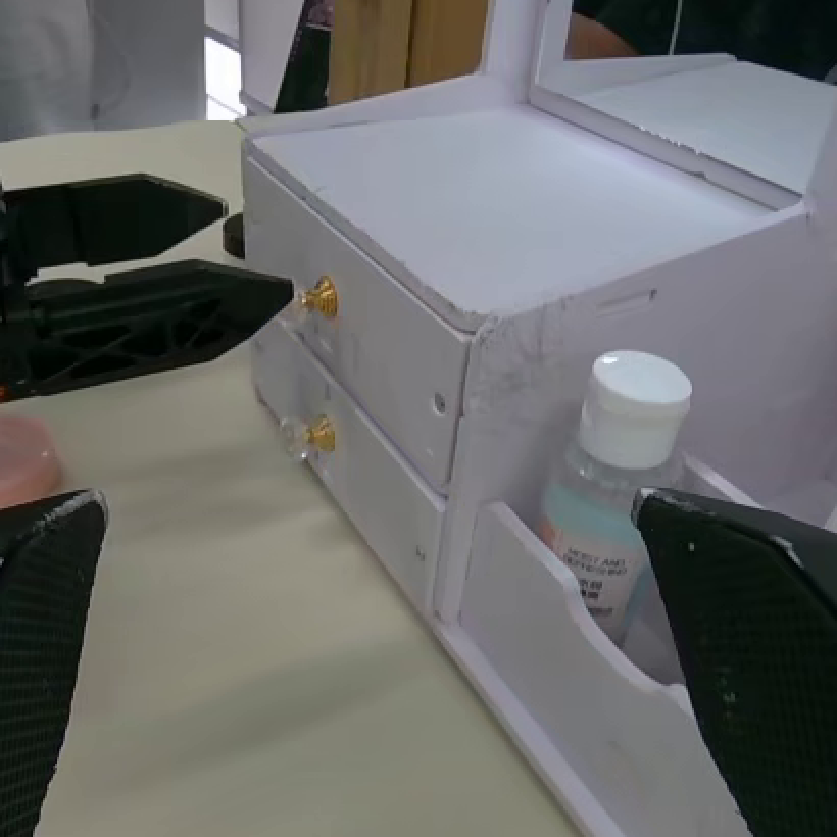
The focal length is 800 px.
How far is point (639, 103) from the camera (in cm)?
30.7
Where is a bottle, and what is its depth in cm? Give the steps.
Position in the image: (617, 456)
Edges: (578, 583), (657, 358)
Size in the image = sqrt((657 - 578)**2 + (583 - 358)**2) = 238 px
True size ~ 6.1 cm
Distance = focal length * true size / size in the image = 800 * 6.1 / 238 = 20.5 cm
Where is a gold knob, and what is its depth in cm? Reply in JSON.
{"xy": [323, 299], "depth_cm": 25.9}
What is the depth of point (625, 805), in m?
0.192
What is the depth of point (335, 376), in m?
0.275
